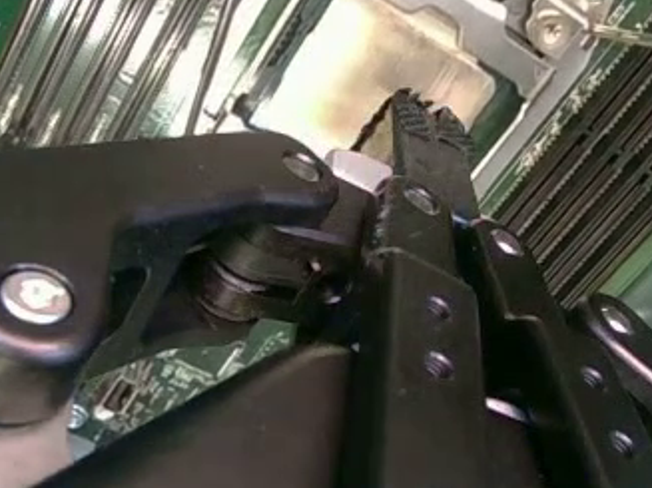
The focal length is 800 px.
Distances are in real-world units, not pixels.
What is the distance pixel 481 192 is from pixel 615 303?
0.254ft

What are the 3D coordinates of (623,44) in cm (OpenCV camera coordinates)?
(6.9, -4.6, 17.8)

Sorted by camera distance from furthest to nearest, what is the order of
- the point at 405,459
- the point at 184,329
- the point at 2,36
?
the point at 2,36 > the point at 184,329 > the point at 405,459

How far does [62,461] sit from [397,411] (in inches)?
1.17

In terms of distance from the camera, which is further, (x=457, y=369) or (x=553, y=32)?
(x=553, y=32)

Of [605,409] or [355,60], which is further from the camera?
[355,60]

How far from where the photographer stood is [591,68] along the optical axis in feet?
0.594

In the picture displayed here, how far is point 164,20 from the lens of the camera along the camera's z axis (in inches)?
6.91

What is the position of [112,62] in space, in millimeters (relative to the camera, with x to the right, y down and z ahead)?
(-49, -42, 181)

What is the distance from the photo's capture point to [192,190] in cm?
9.6

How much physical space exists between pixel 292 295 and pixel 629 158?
11.7 cm

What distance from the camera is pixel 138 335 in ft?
0.322

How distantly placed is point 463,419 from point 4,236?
0.047 metres

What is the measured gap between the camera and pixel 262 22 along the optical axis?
17.5 centimetres

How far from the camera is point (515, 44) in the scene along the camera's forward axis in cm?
17.2

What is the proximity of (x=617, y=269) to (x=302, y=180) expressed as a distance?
0.130 metres

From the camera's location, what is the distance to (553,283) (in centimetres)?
21.3

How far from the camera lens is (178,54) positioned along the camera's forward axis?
0.591 ft

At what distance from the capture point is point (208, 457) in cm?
6.9

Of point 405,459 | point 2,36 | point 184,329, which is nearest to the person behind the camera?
point 405,459

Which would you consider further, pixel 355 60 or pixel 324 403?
pixel 355 60

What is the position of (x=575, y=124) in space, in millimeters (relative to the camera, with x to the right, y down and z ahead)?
(61, -29, 189)

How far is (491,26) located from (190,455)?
0.427 feet
